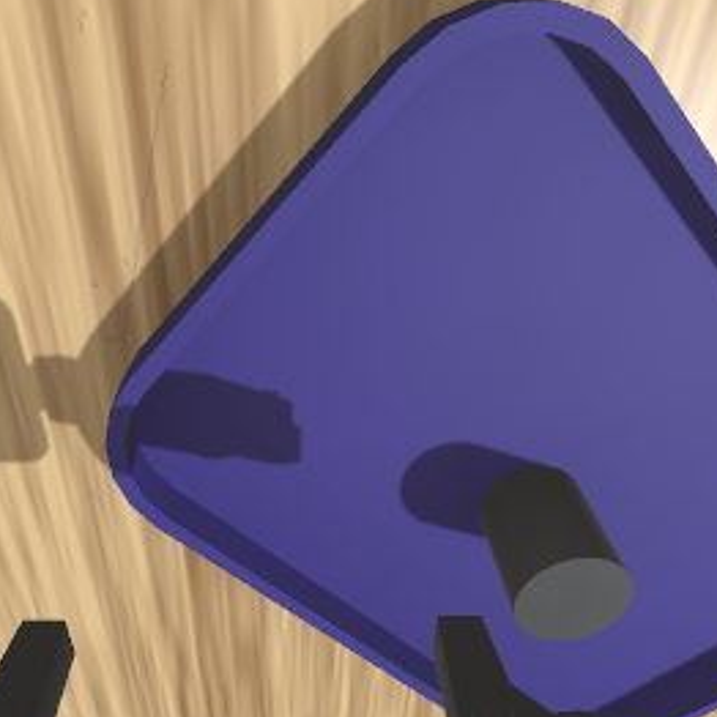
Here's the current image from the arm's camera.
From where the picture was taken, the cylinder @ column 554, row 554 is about 16 cm away.
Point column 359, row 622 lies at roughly 21 cm from the camera.
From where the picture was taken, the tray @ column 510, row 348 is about 18 cm away.
